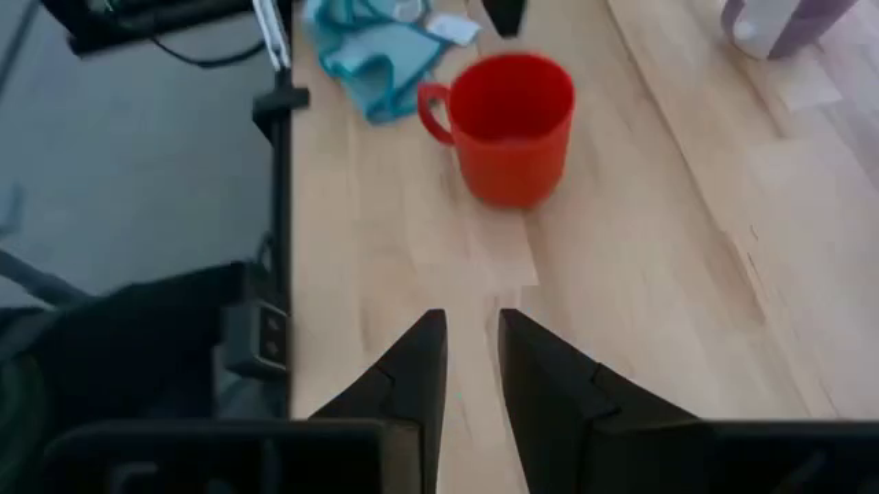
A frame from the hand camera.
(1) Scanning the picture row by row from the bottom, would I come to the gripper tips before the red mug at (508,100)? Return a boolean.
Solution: True.
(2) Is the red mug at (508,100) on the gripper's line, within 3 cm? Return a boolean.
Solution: False
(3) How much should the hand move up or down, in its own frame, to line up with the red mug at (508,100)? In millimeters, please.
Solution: Shift 43 mm up.
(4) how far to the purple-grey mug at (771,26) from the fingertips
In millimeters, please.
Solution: It's 401 mm.
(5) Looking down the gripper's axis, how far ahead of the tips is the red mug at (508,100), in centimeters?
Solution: Estimated 26.5 cm.
